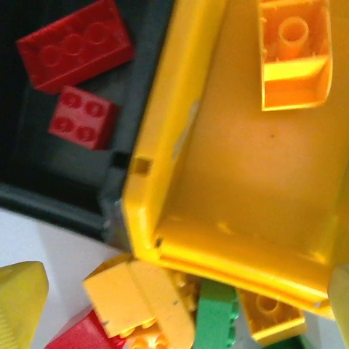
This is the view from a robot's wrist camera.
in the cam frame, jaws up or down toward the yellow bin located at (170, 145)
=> up
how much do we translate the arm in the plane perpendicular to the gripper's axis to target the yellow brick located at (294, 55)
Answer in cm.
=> right by 5.2 cm, then up by 6.2 cm
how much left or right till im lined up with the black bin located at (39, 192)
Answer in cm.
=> left by 8.4 cm
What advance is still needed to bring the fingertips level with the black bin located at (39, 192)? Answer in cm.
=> 7.0 cm
